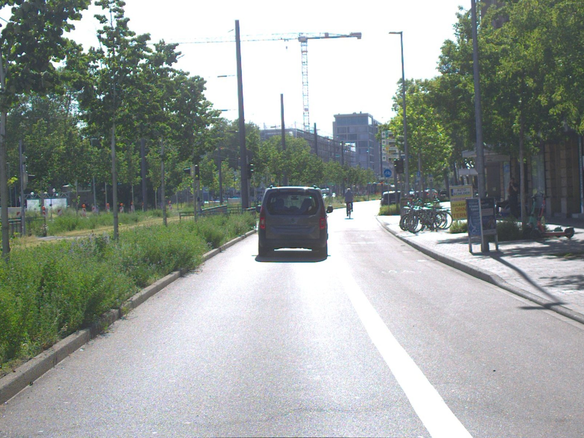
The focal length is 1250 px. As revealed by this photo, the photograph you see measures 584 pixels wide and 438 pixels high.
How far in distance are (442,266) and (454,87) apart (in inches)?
651

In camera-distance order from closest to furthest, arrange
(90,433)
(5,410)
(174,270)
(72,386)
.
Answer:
(90,433) → (5,410) → (72,386) → (174,270)

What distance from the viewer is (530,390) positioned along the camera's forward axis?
979cm

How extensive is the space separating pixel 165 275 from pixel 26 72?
7966mm

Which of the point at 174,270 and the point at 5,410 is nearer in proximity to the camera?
the point at 5,410

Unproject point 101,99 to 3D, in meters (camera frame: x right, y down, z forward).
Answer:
(-3.86, -2.40, 25.29)

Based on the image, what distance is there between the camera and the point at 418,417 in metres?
8.74

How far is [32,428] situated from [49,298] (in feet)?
12.1

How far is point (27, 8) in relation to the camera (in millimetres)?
15537

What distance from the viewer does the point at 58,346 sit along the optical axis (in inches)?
473

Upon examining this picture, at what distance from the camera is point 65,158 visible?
6856cm

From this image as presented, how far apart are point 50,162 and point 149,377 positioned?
59.0 meters

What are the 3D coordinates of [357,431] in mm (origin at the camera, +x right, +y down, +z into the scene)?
(428, 1385, 8219)

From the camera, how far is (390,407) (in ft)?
29.9

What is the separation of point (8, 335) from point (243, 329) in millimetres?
3481

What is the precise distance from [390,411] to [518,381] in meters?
1.74

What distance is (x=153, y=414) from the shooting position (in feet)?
29.3

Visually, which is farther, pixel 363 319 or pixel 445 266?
pixel 445 266

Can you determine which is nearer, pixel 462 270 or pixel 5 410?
pixel 5 410

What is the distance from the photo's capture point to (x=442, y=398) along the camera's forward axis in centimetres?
945

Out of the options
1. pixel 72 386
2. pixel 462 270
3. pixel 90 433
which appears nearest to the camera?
pixel 90 433

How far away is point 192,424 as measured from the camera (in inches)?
337

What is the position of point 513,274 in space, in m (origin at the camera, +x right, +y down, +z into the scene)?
(3.78, 0.95, 21.36)
